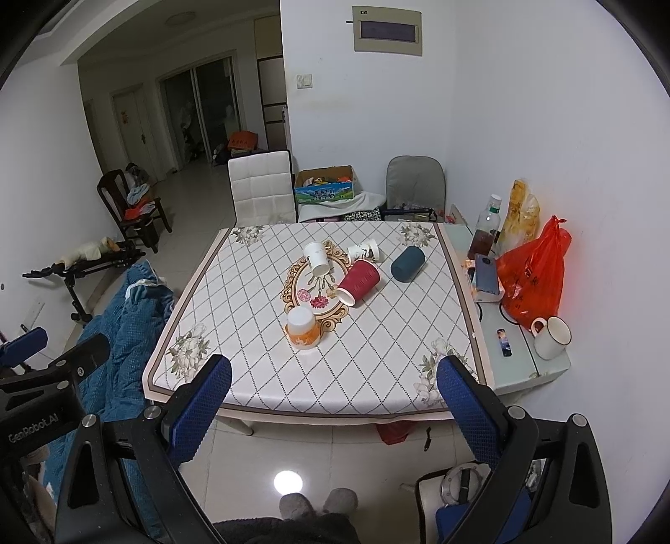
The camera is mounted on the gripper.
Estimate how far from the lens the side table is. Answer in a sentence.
Seen from the camera, the side table lies at a depth of 54.2 cm.
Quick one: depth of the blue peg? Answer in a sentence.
There isn't a blue peg in this view.
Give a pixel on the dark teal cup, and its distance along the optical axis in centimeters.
<407, 263>, 73.7 cm
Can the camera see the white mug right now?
yes
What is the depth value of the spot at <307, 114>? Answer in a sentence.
From where the picture was taken, the spot at <307, 114> is about 133.0 cm away.
